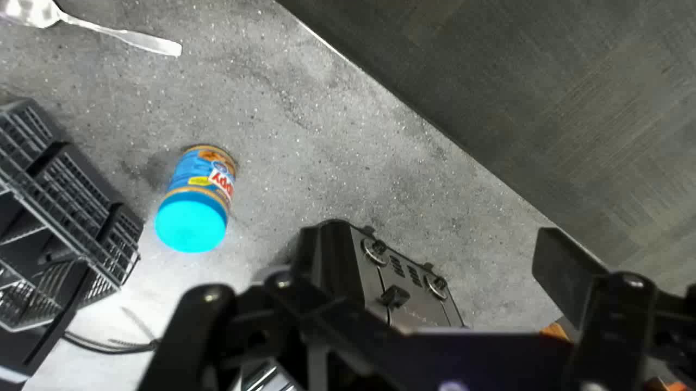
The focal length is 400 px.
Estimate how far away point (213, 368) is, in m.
0.089
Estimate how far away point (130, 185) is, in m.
0.524
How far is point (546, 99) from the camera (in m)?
1.324
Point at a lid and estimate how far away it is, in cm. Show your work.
Pixel: (192, 216)
Edges: (156, 216), (225, 228)
Size in pixels = √((225 − 156)² + (228 − 216)²) = 70 px
Real size ≈ 7.0 cm
Distance from the camera = focal length × real size ÷ size in pixels = 400 × 7.0 ÷ 70 = 40.0 cm
